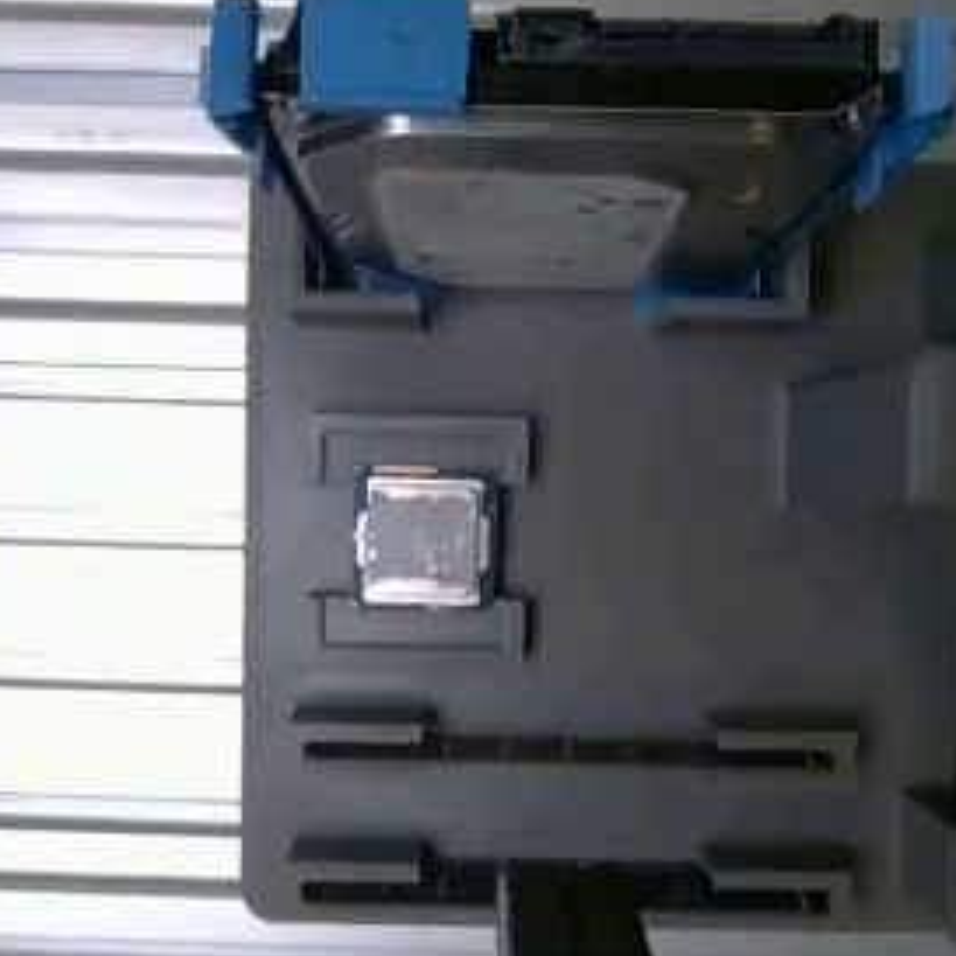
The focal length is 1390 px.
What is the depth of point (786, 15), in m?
0.368
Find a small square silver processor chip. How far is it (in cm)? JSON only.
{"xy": [421, 520], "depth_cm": 35.5}
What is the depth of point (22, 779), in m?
0.378
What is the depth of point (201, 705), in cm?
37.7
